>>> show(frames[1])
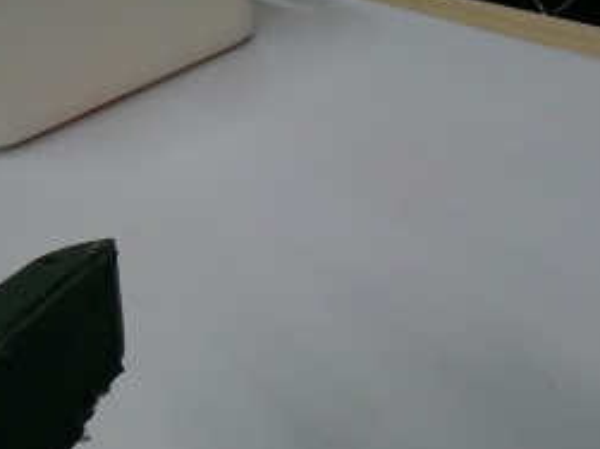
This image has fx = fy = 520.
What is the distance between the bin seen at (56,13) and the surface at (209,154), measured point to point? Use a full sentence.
The estimated distance from the surface at (209,154) to the bin seen at (56,13) is 13.2 centimeters.

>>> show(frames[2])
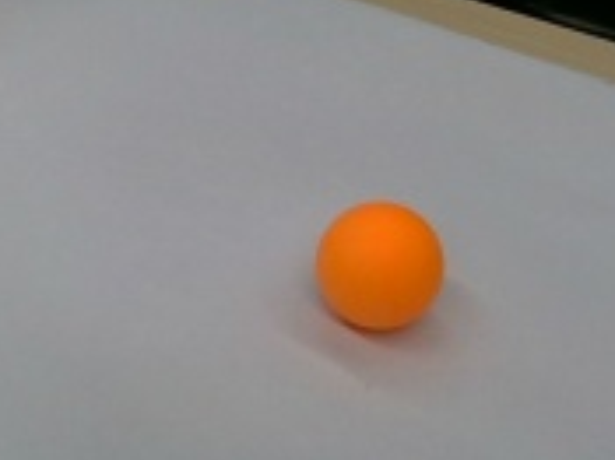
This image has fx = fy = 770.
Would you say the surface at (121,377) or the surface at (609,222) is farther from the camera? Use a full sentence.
In terms of distance to the camera, between the surface at (121,377) and the surface at (609,222) the larger belongs to the surface at (609,222).

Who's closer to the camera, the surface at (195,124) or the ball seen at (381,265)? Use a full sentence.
For the surface at (195,124) versus the ball seen at (381,265), closer to the camera is the ball seen at (381,265).

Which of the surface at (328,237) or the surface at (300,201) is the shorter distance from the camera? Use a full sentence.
In the depth comparison of the surface at (328,237) and the surface at (300,201), the closer one is the surface at (328,237).

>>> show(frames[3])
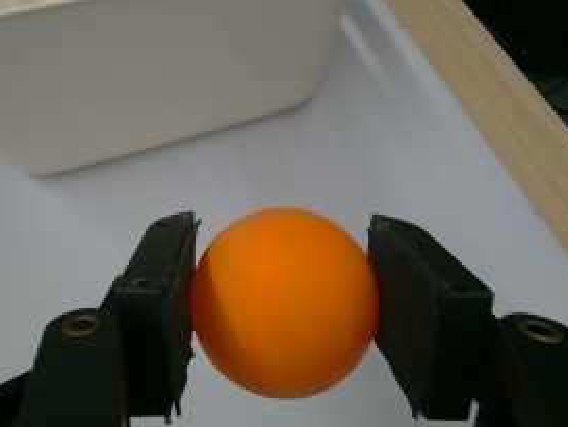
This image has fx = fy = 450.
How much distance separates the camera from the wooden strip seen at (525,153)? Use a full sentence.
The distance from the camera to the wooden strip seen at (525,153) comes out to 40.5 centimeters.

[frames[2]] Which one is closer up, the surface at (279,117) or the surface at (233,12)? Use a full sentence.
Of the surface at (279,117) and the surface at (233,12), the one in front from the camera's view is the surface at (279,117).

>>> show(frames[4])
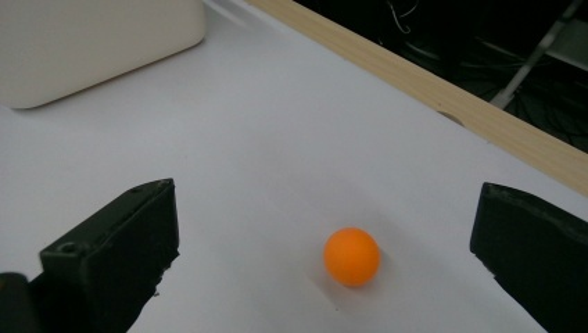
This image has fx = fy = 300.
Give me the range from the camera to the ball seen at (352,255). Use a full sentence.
The z-distance from the camera to the ball seen at (352,255) is 19.4 centimeters.

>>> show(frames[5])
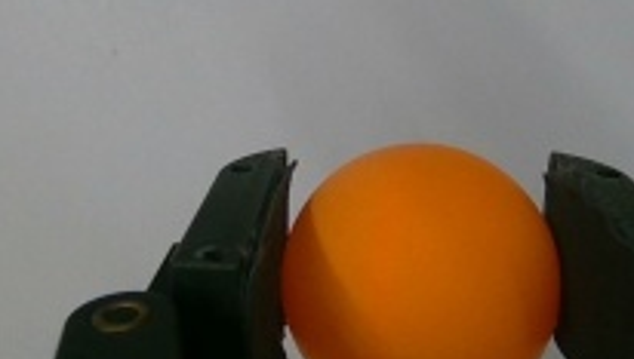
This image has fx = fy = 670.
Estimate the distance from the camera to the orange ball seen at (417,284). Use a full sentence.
As far as I can tell, the orange ball seen at (417,284) is 8.4 centimeters from the camera.

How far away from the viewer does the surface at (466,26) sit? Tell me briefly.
The surface at (466,26) is at a depth of 24.3 centimeters.

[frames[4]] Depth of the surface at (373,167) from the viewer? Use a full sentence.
From where the picture was taken, the surface at (373,167) is about 28.4 centimeters away.

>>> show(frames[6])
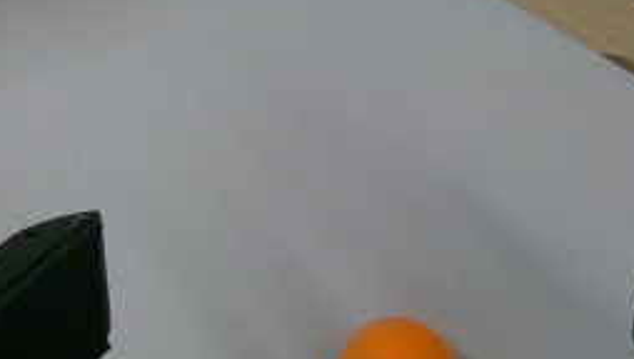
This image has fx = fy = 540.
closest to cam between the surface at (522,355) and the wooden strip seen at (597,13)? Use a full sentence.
When the surface at (522,355) and the wooden strip seen at (597,13) are compared by distance to the camera, the closer is the surface at (522,355).

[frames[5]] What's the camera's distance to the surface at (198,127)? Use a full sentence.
Along the camera's viewing axis, the surface at (198,127) is 23.4 centimeters out.

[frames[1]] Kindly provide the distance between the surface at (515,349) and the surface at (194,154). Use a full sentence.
The segment joining the surface at (515,349) and the surface at (194,154) has a length of 21.7 centimeters.

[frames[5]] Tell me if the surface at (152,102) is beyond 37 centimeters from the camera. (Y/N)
N

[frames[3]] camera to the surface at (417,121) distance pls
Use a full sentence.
The distance between the lens and the surface at (417,121) is 37.4 centimeters.

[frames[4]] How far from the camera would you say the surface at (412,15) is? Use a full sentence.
The range from the camera to the surface at (412,15) is 146.9 centimeters.

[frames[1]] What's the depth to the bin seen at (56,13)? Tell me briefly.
The bin seen at (56,13) sits 32.9 centimeters from the camera.

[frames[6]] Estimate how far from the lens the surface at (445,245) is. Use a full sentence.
The camera is separated from the surface at (445,245) by 22.5 centimeters.

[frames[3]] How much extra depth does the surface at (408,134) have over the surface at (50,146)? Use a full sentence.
Behind the surface at (50,146), at a greater camera distance, sits the surface at (408,134), by 9.5 centimeters.

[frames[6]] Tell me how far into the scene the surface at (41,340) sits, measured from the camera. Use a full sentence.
The estimated depth of the surface at (41,340) from the camera is 6.9 centimeters.

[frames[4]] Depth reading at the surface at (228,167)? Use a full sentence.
The picture puts the surface at (228,167) at a depth of 27.8 centimeters.

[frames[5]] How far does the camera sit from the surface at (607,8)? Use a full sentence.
The z-distance from the camera to the surface at (607,8) is 24.3 centimeters.

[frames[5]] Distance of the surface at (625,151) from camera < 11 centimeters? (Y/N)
N

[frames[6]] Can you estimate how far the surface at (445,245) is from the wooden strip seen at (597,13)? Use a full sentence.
As the crow flies, the wooden strip seen at (597,13) to the surface at (445,245) is 22.3 centimeters.

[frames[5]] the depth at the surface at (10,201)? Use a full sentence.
Along the camera's viewing axis, the surface at (10,201) is 22.9 centimeters out.

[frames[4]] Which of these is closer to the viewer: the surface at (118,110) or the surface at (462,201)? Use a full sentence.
The surface at (118,110) and the surface at (462,201) differ in depth, and the closer of them is the surface at (462,201).

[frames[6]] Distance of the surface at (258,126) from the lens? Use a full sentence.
Seen from the camera, the surface at (258,126) lies at a depth of 26.3 centimeters.

